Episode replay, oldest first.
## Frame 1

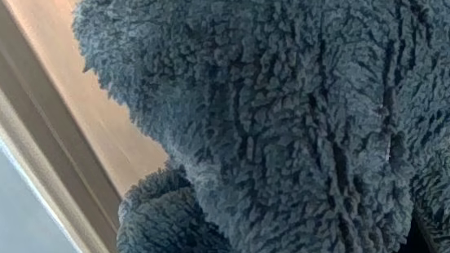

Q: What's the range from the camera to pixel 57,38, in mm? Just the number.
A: 459
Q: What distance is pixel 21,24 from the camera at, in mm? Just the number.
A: 453
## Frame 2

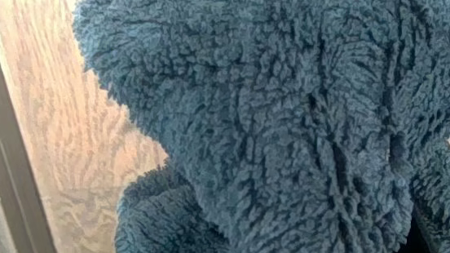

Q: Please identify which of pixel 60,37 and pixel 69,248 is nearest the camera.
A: pixel 60,37
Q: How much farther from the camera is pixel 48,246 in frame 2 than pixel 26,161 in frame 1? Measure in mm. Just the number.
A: 99
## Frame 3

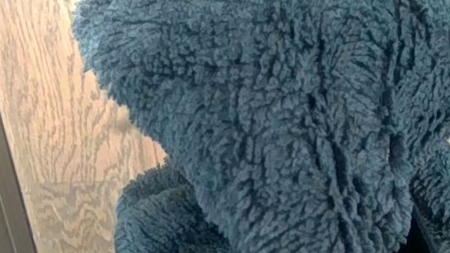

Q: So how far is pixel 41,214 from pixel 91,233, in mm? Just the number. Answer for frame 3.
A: 51
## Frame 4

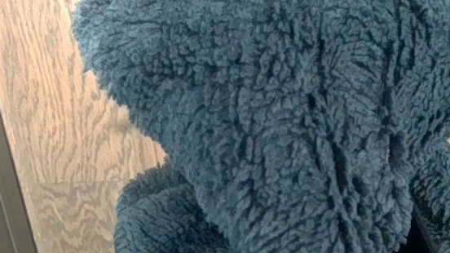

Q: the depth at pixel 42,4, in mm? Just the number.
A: 471
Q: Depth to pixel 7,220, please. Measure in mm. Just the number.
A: 506
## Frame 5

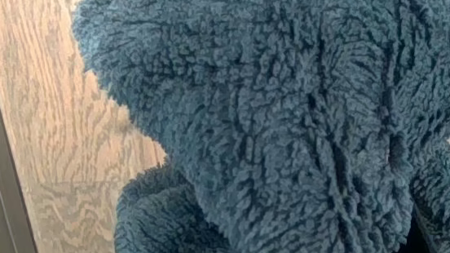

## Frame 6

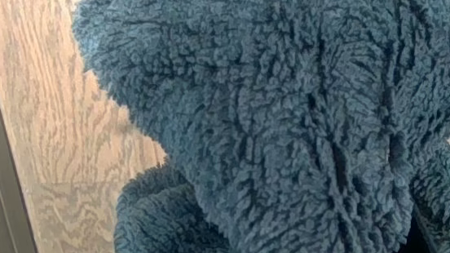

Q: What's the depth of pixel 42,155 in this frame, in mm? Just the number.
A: 520
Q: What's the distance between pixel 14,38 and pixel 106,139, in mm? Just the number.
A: 113
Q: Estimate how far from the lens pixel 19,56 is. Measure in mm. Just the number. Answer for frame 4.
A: 487
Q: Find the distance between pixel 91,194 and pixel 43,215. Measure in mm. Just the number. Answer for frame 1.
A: 54
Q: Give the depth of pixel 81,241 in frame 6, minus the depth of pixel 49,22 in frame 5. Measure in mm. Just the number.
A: 74
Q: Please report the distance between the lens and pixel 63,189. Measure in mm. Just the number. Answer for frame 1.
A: 476
